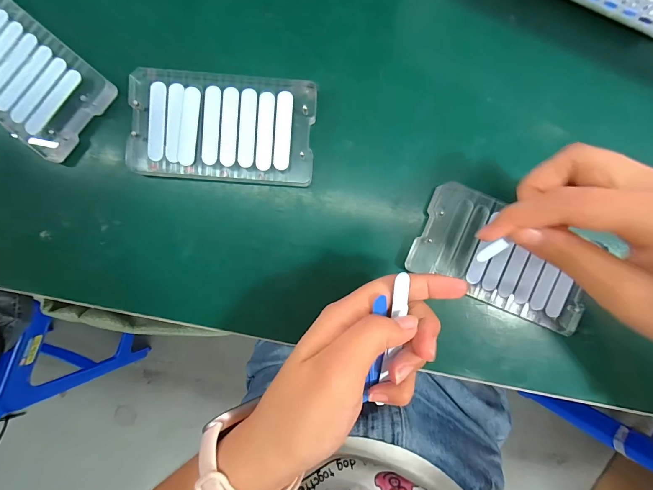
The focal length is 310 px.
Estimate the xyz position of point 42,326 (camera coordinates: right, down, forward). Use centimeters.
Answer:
(-52.2, 15.0, 57.2)

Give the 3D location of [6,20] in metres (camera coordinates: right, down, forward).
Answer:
(-0.208, -0.146, 0.202)

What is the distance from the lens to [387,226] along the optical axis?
22.0 centimetres

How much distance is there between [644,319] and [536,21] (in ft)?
0.667

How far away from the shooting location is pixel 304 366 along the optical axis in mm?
146

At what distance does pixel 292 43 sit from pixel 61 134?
167 mm

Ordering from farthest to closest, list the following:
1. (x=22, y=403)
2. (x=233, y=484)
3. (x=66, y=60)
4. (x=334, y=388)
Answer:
(x=22, y=403) > (x=66, y=60) > (x=233, y=484) > (x=334, y=388)

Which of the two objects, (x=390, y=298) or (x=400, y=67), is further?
(x=400, y=67)

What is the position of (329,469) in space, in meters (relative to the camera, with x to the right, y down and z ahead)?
(0.003, 0.191, 0.264)

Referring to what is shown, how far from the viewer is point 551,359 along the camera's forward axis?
0.728 ft

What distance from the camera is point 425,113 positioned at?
0.715ft

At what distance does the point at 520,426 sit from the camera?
108.9 cm

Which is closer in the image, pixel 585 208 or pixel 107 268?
pixel 585 208

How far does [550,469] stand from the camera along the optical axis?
3.436 feet

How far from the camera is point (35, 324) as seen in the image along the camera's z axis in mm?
551

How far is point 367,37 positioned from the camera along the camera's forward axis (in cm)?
21.6

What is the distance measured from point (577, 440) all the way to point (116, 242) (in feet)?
4.769

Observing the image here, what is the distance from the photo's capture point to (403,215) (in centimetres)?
21.9

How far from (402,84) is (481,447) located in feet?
1.227

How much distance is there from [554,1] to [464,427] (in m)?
0.388

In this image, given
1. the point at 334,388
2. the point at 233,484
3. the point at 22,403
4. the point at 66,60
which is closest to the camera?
the point at 334,388
